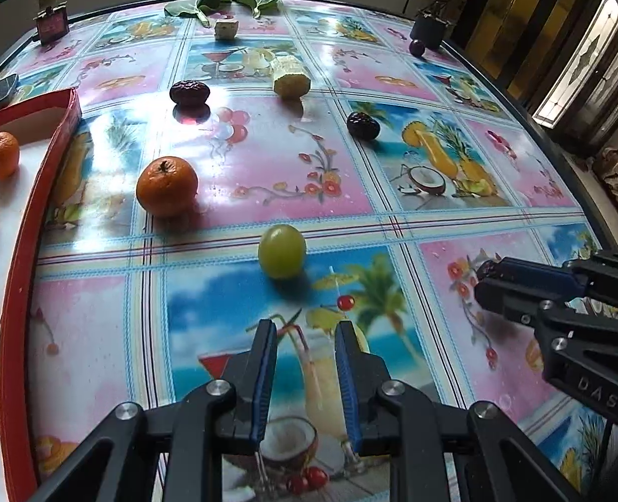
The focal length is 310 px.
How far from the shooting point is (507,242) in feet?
0.662

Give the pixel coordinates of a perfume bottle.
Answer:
(52, 20)

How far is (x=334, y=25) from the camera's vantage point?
378 mm

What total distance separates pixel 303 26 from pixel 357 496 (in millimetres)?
489

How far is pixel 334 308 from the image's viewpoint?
15.0 centimetres

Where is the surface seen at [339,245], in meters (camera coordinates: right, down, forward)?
(0.017, -0.003, 0.169)

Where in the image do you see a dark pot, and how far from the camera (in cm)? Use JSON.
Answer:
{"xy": [428, 28], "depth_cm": 39.0}

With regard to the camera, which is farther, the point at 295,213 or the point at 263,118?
the point at 263,118

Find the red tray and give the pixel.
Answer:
(15, 281)

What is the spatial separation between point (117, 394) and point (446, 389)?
0.518 ft

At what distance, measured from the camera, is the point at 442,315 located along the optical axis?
159mm

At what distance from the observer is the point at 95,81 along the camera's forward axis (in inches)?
8.57

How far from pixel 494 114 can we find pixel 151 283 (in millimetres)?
423

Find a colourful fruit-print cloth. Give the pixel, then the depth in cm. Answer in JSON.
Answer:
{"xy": [409, 231], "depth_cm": 18.5}

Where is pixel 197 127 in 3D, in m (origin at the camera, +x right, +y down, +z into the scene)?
(-0.080, -0.088, 0.198)

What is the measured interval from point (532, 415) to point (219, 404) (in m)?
0.180

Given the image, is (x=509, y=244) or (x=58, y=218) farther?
(x=509, y=244)

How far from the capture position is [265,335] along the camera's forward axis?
10.2 cm

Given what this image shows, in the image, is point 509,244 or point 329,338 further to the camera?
point 509,244

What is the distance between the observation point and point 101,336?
118 mm

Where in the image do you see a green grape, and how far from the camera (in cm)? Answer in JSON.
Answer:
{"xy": [282, 251], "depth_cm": 14.0}

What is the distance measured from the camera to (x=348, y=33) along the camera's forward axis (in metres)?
0.364
